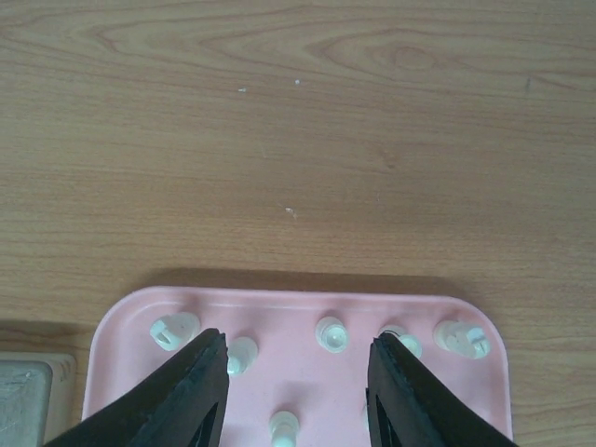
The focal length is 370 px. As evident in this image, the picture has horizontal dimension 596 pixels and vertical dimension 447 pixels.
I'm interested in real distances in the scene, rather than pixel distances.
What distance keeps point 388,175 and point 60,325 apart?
0.209 m

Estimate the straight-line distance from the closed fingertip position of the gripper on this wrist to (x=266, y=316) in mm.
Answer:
112

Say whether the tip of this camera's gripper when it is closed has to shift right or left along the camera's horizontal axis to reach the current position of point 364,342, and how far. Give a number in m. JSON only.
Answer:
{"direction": "right", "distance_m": 0.036}

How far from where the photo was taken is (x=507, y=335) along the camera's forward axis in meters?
0.210

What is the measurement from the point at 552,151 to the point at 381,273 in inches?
5.42

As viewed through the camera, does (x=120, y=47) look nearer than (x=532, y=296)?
No

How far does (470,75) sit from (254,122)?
0.477 ft

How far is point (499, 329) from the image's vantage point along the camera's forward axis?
0.210m

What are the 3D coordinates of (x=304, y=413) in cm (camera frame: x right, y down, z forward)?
(0.3, 10.3, 19.6)

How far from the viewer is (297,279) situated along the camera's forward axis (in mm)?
212

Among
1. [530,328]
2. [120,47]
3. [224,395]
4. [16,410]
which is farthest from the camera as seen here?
[120,47]

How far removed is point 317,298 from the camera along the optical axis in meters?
0.202

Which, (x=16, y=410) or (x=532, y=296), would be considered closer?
(x=16, y=410)

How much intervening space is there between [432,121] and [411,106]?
0.017 m

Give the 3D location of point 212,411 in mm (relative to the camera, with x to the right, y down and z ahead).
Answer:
(-19, 42, 82)

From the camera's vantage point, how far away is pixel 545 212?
0.223 m

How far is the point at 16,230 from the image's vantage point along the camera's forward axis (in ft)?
0.694

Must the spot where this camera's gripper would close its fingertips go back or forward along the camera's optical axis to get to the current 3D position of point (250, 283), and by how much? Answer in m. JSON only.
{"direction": "forward", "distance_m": 0.115}

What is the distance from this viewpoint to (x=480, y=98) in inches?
9.28

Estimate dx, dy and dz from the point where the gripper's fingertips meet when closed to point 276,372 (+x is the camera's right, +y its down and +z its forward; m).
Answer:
(-0.013, 0.048, 0.104)

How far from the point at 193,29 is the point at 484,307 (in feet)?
0.830

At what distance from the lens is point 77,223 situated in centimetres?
21.3

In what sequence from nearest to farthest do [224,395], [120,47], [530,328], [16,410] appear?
[224,395], [16,410], [530,328], [120,47]

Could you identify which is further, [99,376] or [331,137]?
[331,137]

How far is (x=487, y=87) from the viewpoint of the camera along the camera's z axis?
23.7 cm

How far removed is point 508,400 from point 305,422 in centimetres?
10.8

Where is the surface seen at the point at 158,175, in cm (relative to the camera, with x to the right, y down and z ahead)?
(-8.5, -2.9, 22.0)
